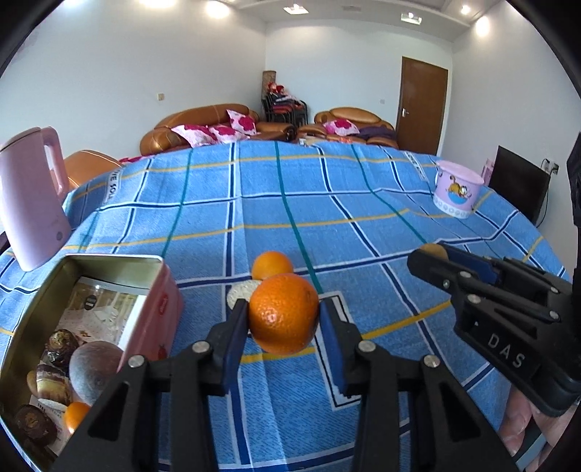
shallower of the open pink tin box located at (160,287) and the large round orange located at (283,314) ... the large round orange
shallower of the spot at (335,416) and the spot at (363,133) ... the spot at (335,416)
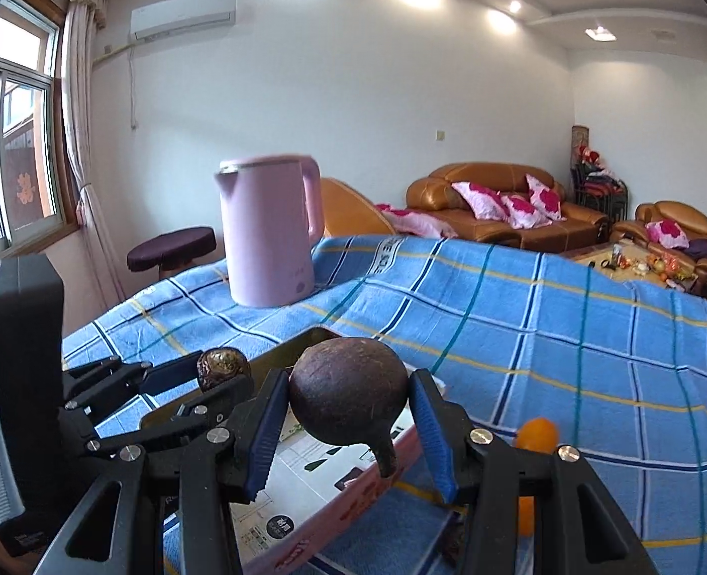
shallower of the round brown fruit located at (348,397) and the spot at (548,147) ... the round brown fruit located at (348,397)
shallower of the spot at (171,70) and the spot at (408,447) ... the spot at (408,447)
